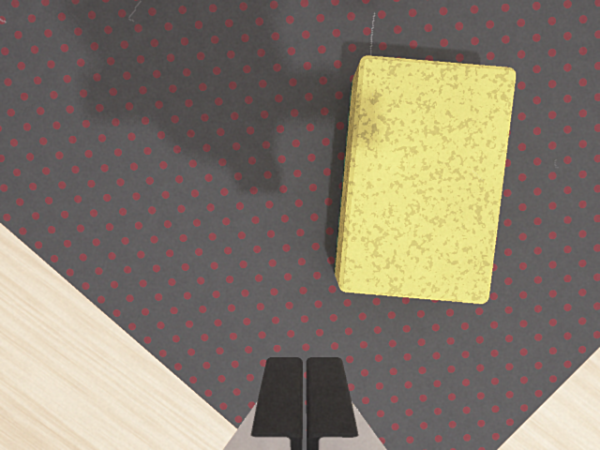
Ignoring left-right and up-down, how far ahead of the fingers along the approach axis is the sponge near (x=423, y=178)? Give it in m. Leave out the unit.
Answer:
0.080
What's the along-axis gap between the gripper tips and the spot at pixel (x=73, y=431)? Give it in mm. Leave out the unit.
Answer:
115
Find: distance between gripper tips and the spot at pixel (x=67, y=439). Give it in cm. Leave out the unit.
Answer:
20.2
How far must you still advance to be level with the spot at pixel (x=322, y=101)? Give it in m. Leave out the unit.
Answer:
0.116
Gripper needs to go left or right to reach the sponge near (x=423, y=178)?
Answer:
right
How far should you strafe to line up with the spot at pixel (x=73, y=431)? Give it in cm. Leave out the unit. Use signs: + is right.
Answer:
-13.2
